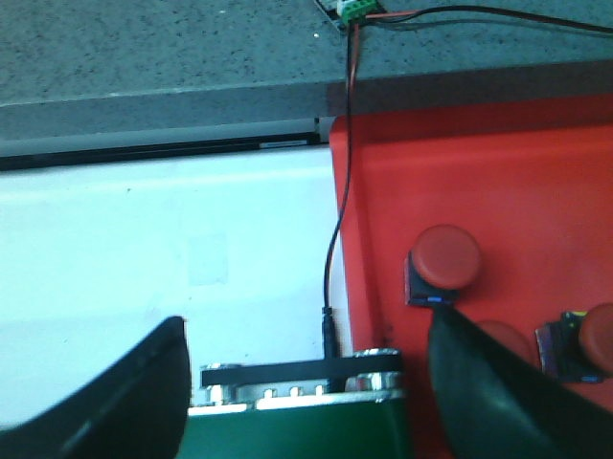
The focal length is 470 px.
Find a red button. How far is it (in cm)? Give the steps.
Location: (445, 253)
Edge pixels: (412, 257), (480, 257)
Size in pixels = 480 - 412 = 68 px
Real size ≈ 3.7 cm
Distance = focal length * real size / size in pixels = 470 * 3.7 / 68 = 25.6 cm
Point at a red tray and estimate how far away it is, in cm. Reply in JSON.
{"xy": [518, 174], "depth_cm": 35.8}
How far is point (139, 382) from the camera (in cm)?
8.4
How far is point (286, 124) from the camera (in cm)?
36.6
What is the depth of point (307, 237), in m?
0.35
